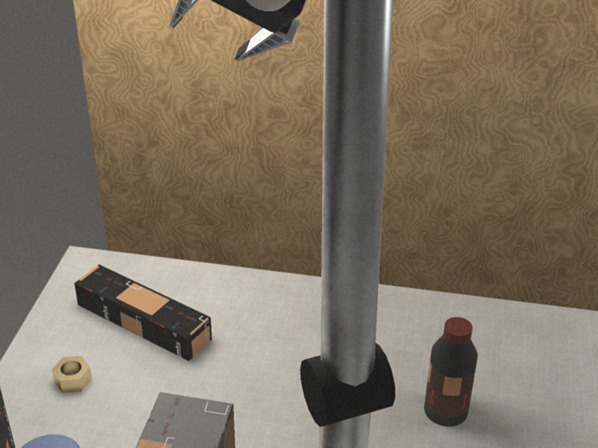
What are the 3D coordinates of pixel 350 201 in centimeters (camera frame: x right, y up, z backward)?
(4.0, 1.7, -73.6)

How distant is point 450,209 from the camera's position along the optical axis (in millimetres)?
1382

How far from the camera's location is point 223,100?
1.34 meters

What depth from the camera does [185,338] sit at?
1.15m

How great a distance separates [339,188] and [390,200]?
2.187ft

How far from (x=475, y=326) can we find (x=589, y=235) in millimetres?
260

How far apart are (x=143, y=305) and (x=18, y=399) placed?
0.604 ft

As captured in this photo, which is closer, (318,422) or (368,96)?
(368,96)

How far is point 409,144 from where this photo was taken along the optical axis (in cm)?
133.1

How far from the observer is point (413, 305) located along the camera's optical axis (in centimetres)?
125.7

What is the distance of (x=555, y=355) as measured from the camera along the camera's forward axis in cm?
118.6

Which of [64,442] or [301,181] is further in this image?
[301,181]

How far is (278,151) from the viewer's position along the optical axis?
1376 mm

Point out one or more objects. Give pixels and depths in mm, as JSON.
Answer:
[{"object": "bottle", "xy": [451, 374], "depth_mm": 1044}, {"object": "nut", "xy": [73, 380], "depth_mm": 1117}]

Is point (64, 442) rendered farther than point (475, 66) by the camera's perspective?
No

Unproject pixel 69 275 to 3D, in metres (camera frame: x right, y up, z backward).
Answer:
(-0.308, -0.070, -1.297)

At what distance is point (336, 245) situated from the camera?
764mm

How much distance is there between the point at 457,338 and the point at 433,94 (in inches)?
15.28
